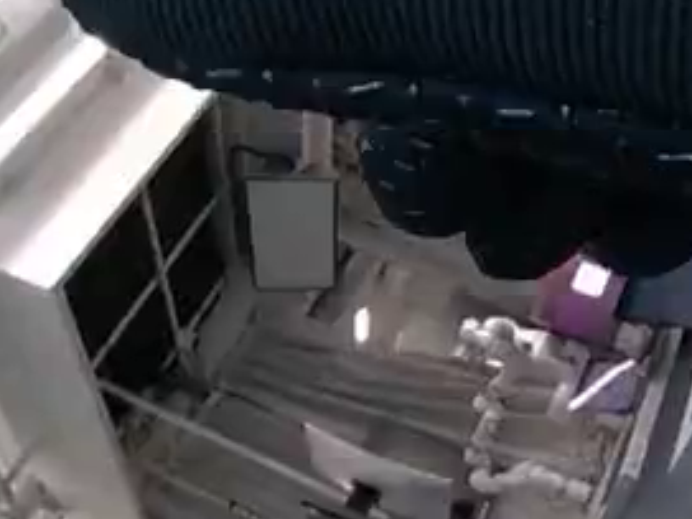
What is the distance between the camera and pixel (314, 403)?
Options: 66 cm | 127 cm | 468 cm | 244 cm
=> 468 cm
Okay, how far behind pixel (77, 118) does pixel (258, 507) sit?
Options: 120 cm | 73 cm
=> 73 cm
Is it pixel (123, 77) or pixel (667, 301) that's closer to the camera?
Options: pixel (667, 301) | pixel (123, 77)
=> pixel (667, 301)
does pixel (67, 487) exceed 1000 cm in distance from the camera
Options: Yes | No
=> No
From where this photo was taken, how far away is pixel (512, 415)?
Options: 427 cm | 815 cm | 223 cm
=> 427 cm
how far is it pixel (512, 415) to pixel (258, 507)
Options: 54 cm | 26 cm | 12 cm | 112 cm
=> 112 cm
